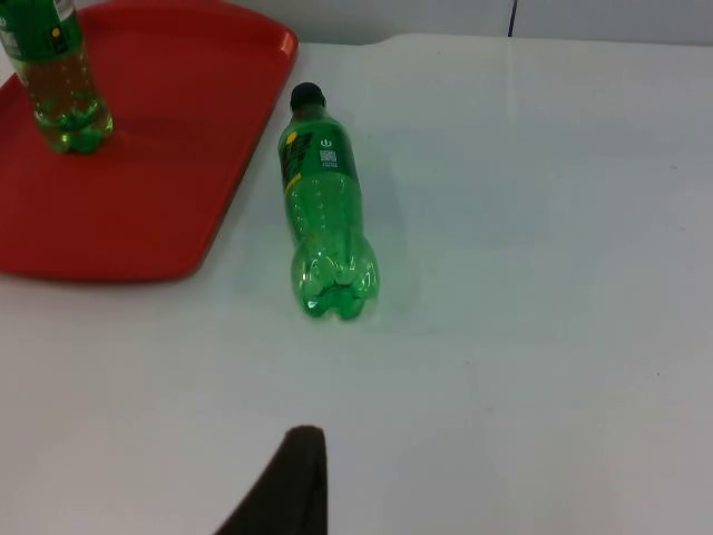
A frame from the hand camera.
point column 246, row 56 depth (centimetres): 70.3
camera proximity point column 560, row 194 vs point column 478, row 343: point column 478, row 343
measured depth of point column 93, row 350 (centimetres): 47.4
point column 113, row 517 z distance from camera (centimetres): 39.7
point column 618, row 408 depth value (centimetres): 43.9
point column 153, row 332 z distance from camera (centimetres): 48.2
point column 478, row 343 distance from point column 113, row 517 (centimetres): 25.6
est. distance point column 246, row 56 to point column 560, row 194 (centimetres): 35.2
